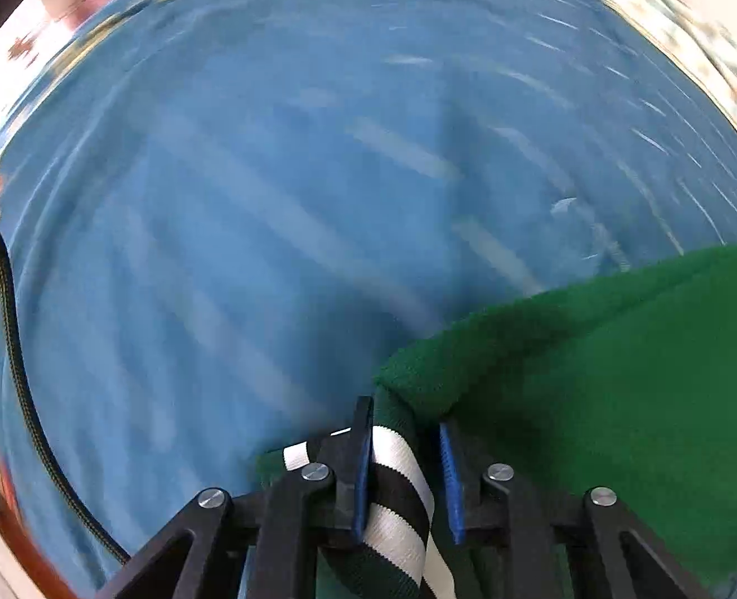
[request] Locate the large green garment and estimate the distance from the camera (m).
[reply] 649,361, 0.115 m
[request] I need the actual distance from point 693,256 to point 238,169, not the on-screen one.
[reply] 0.243 m
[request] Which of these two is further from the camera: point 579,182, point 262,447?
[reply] Point 579,182
